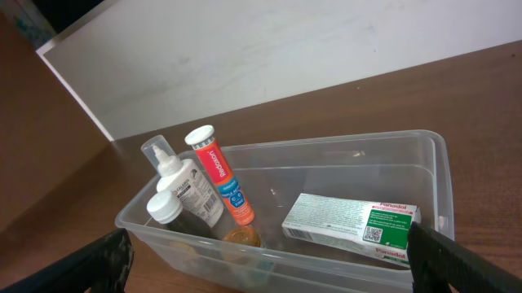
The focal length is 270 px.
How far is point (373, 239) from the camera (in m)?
0.225
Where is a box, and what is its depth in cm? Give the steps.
Pixel: (361, 227)
Endpoints: (344, 249), (357, 200)
Apparent size = √((357 − 344)² + (249 − 200)²) = 51 px
Real size ≈ 4.9 cm
Depth = focal length × real size / apparent size = 270 × 4.9 / 51 = 25.9 cm
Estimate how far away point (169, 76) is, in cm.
76.3
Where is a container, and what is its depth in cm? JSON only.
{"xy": [387, 167], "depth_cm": 25.2}
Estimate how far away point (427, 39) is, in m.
0.498
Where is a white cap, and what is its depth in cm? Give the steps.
Pixel: (164, 204)
Endpoints: (153, 218), (175, 196)
Apparent size = √((175 − 153)² + (218 − 196)²) = 31 px
Real size ≈ 2.9 cm
Depth = focal length × real size / apparent size = 270 × 2.9 / 31 = 25.3 cm
